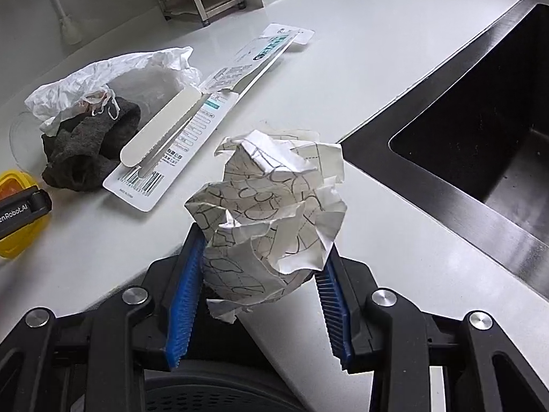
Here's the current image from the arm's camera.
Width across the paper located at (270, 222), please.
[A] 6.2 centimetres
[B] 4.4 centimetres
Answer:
B
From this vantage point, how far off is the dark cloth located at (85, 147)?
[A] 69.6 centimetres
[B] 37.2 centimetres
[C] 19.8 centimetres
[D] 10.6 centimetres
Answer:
C
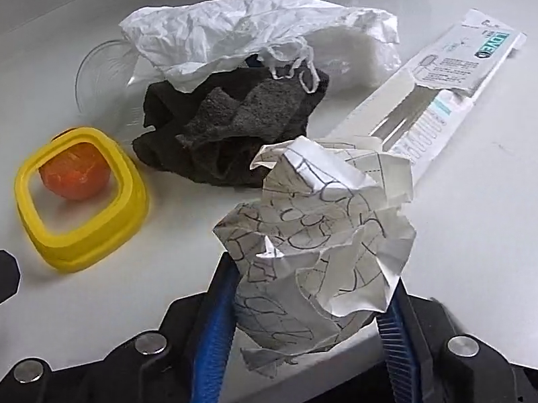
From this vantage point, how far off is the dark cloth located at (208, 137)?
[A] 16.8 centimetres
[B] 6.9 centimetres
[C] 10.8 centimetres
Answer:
A
